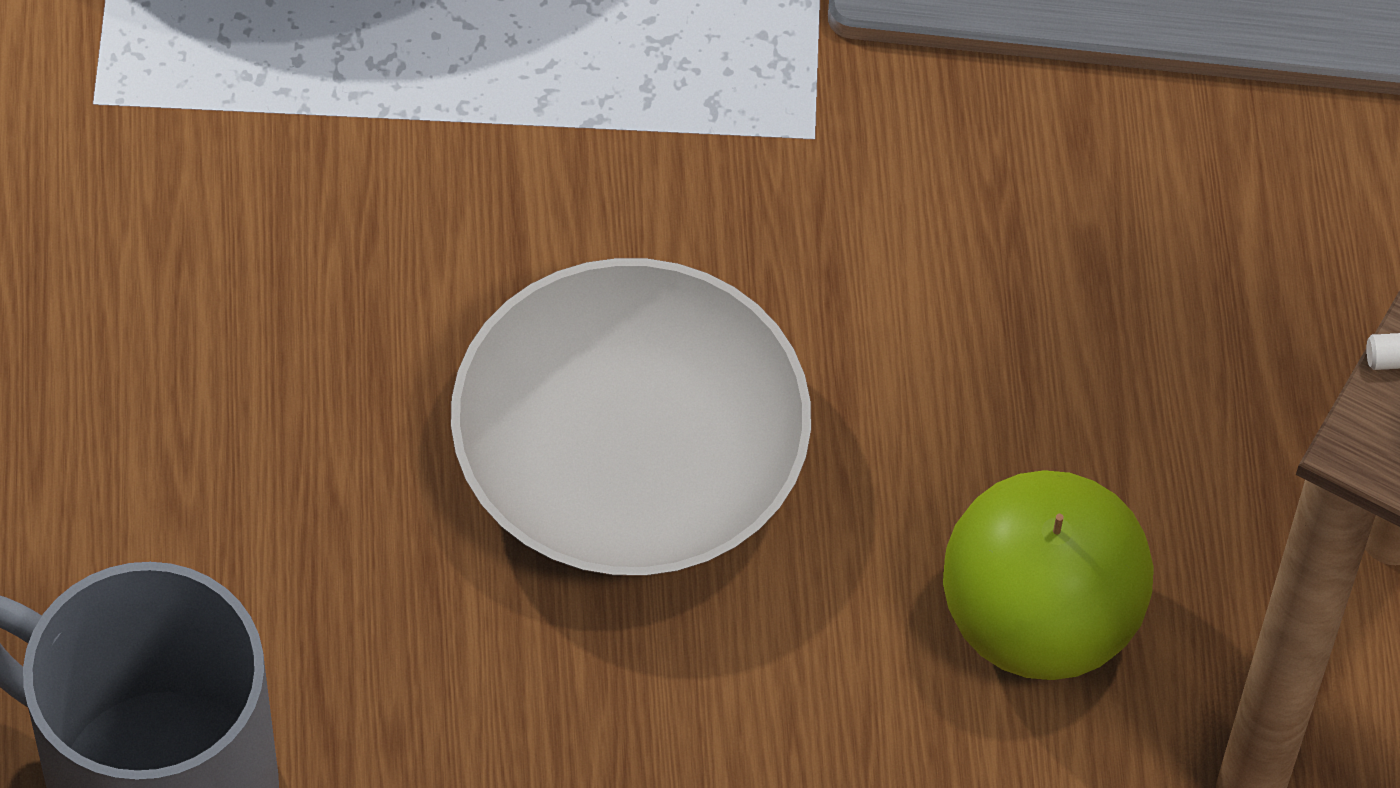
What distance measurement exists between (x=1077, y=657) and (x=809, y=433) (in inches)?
4.89

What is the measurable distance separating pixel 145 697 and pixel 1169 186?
409 millimetres

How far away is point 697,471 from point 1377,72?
0.959 feet

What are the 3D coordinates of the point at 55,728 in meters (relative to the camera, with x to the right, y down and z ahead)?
(-0.210, 0.109, 1.573)

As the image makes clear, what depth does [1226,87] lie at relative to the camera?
1.74 m

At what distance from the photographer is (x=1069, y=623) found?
1579 millimetres

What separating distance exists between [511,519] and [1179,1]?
1.058 ft

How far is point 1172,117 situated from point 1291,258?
0.07m

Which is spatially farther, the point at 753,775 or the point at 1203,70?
the point at 1203,70

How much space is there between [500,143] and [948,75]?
16.4 centimetres

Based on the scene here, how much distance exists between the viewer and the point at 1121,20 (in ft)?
5.71

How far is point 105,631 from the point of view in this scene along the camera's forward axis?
1562 millimetres

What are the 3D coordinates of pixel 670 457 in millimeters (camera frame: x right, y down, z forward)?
(-10, 22, 1660)

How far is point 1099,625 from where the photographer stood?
1.58 m

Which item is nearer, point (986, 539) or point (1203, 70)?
point (986, 539)

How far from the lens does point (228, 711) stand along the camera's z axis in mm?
1610

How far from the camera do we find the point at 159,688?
160.9 centimetres

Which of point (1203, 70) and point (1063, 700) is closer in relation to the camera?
point (1063, 700)

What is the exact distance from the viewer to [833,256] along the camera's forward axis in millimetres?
1704

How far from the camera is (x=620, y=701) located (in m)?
1.62

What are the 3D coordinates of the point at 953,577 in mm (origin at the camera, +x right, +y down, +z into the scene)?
(84, 61, 1597)
